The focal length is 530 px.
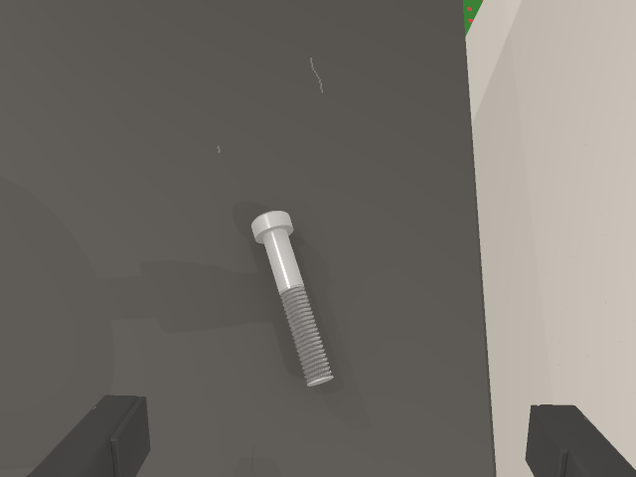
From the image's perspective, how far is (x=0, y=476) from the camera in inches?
6.63

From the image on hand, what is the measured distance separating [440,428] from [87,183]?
167 millimetres

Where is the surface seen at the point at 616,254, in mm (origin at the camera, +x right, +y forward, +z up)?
(342, 605, -19)

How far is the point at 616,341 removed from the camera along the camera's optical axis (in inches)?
23.18

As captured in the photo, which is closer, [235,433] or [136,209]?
[235,433]

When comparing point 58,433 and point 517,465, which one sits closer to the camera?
point 58,433

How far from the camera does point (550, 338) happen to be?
2.382 feet

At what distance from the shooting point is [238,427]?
0.600 feet

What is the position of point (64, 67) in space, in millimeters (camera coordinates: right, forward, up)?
(-114, 236, 77)

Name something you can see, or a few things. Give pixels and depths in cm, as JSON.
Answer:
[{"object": "bolt", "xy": [292, 293], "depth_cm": 19.2}]

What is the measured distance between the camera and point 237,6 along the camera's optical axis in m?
0.263

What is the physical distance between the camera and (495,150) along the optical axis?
983 millimetres

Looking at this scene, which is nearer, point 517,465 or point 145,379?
point 145,379

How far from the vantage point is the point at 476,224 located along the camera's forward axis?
0.228 metres

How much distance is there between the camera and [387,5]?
0.276 metres

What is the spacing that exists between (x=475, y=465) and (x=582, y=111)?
0.648 metres

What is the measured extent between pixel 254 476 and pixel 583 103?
698mm

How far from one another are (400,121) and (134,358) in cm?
15.4
